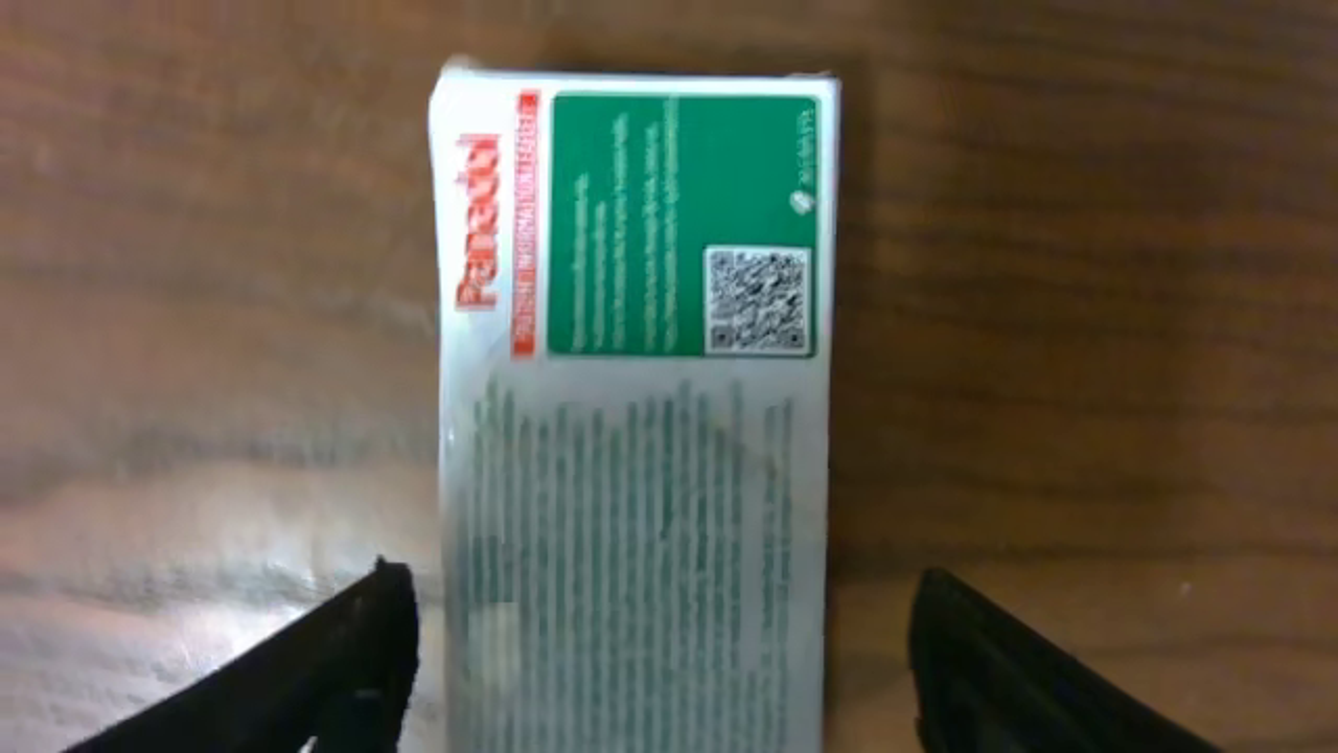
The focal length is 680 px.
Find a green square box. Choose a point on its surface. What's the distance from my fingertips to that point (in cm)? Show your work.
Where the fingertips would meet: at (661, 622), depth ≈ 9.5 cm
Green square box: at (684, 168), depth ≈ 9.3 cm
Ahead = object depth - fingertip depth = 9.3 - 9.5 = -0.2 cm
Right of the fingertips ≈ 0.3 cm
Down from the fingertips ≈ -6.3 cm
Total distance = sqrt(ahead^2 + right^2 + down^2) = sqrt((-0.2)^2 + 0.3^2 + (-6.3)^2) = 6.3 cm
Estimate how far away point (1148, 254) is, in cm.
11.5
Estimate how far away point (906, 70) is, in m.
0.112
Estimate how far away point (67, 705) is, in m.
0.110
